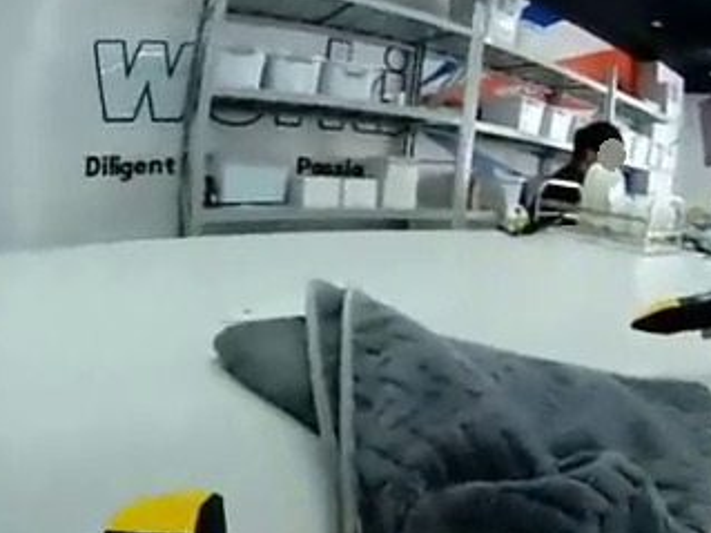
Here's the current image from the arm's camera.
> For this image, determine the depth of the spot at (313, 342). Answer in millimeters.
323
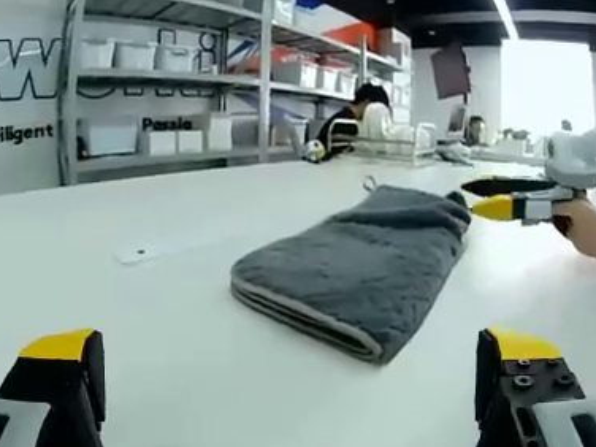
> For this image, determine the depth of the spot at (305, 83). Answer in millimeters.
2968
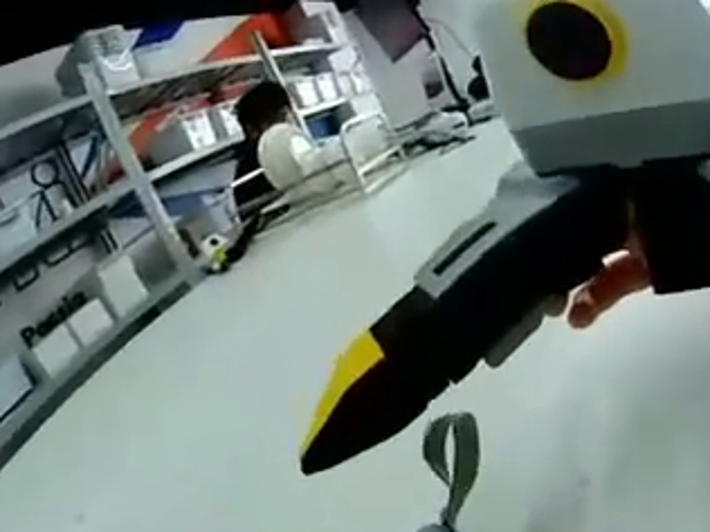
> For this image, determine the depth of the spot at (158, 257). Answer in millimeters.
2764
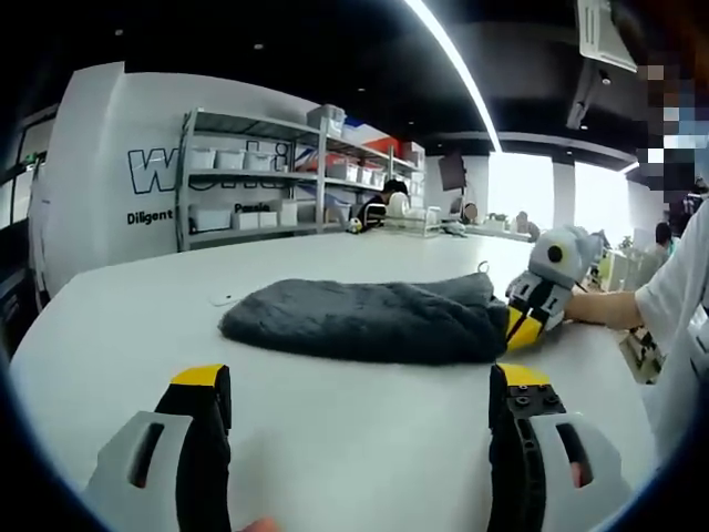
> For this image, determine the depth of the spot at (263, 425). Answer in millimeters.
125
